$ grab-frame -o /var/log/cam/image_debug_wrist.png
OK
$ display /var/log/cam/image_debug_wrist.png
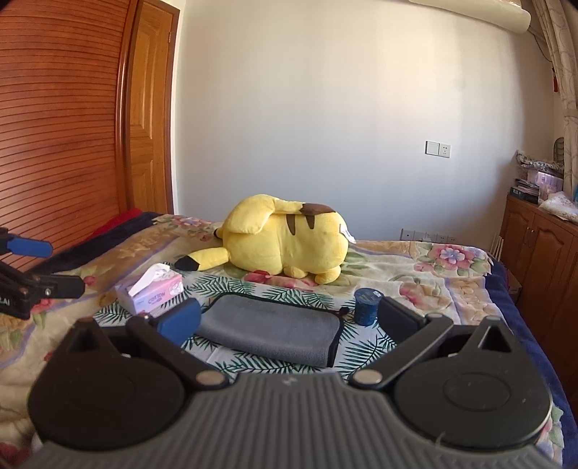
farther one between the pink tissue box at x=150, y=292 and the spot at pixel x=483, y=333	the pink tissue box at x=150, y=292
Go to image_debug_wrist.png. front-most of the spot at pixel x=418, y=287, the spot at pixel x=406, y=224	the spot at pixel x=418, y=287
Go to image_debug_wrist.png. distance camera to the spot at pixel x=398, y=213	162.7 centimetres
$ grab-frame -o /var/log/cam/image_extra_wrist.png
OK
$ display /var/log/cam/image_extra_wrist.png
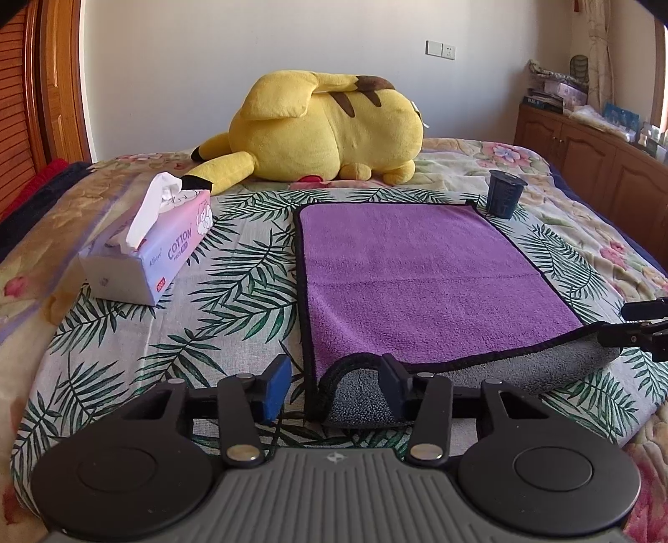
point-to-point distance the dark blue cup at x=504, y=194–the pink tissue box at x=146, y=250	47.9 centimetres
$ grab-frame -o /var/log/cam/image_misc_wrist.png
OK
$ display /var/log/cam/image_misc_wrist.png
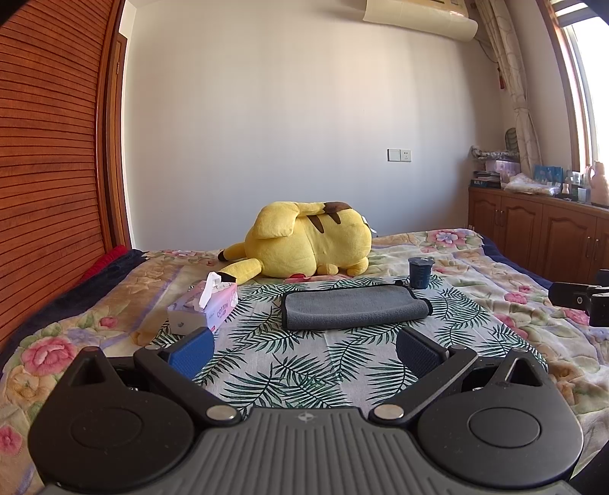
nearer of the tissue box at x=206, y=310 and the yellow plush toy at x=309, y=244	the tissue box
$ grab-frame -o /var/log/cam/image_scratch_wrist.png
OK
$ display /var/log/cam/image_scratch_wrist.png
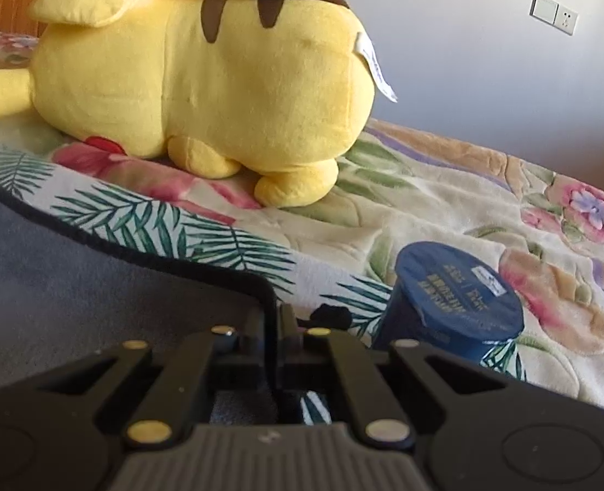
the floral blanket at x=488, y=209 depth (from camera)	47.2 centimetres
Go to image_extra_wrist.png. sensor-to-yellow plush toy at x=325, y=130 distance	50.8 centimetres
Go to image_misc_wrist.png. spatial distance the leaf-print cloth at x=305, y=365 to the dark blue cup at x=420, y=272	39.0 centimetres
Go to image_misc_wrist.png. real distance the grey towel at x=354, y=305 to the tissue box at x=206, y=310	28.8 centimetres
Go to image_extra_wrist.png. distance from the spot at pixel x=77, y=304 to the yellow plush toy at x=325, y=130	47.5 centimetres
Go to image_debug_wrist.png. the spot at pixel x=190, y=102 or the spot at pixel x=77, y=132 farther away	the spot at pixel x=190, y=102
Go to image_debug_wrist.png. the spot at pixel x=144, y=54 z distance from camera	132.7 centimetres
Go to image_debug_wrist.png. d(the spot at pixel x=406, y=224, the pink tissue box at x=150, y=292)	155.4 centimetres
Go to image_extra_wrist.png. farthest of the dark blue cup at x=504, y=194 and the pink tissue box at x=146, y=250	the dark blue cup
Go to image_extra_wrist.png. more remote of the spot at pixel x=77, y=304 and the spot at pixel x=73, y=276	the spot at pixel x=73, y=276
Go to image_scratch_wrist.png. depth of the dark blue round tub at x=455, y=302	16.5 centimetres
